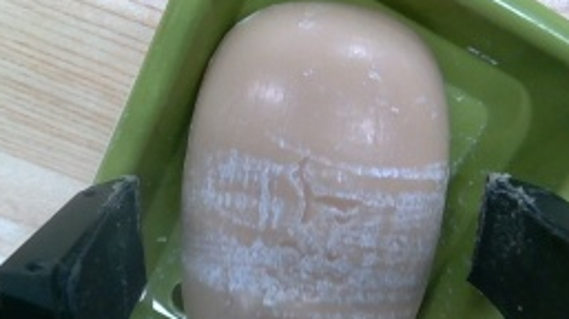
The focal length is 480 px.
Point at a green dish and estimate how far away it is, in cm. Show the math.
Pixel: (536, 89)
Edge pixels: (117, 124), (466, 272)
Span in pixels = √((466 - 117)² + (272 - 124)²) = 379 px
Actual span ≈ 7.7 cm
Depth = focal length × actual span / span in pixels = 480 × 7.7 / 379 = 9.8 cm
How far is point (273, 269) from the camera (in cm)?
8.1
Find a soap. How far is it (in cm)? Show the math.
Pixel: (317, 171)
Edge pixels: (182, 182), (440, 219)
Span in pixels = √((440 - 182)² + (219 - 182)²) = 261 px
Actual span ≈ 4.5 cm
Depth = focal length × actual span / span in pixels = 480 × 4.5 / 261 = 8.3 cm
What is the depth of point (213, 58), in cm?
8.5
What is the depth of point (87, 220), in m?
0.07
